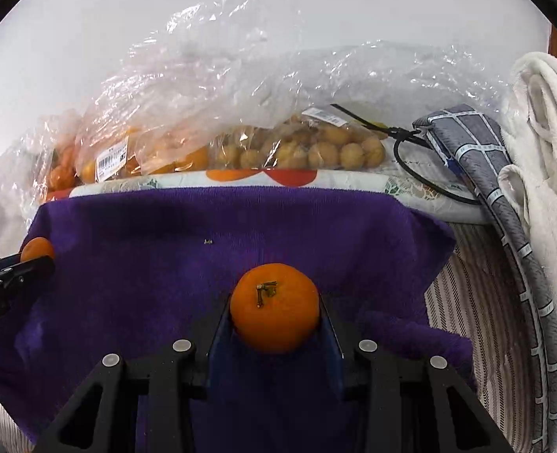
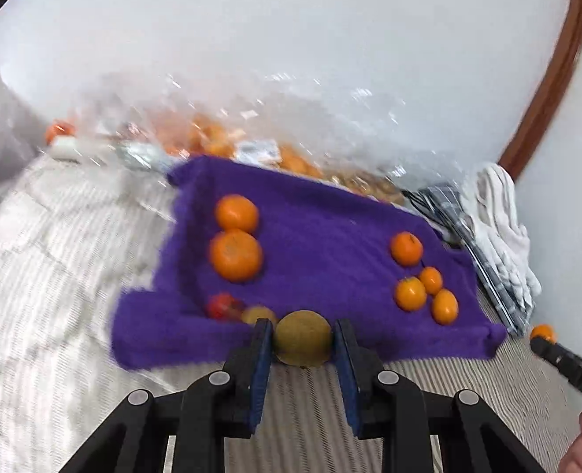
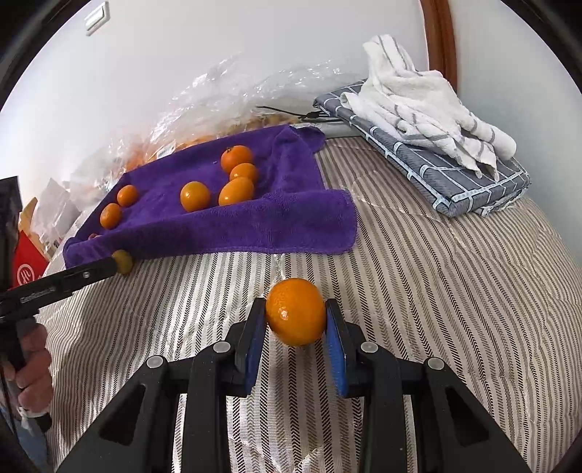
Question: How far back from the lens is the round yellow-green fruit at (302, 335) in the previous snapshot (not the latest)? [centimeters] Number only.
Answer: 10.9

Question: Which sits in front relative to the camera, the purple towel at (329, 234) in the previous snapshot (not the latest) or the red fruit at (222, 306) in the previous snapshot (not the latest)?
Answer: red fruit

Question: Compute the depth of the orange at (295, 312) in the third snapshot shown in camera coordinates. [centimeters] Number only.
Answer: 10.1

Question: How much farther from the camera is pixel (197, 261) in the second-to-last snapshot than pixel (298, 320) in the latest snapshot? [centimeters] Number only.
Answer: 10.4

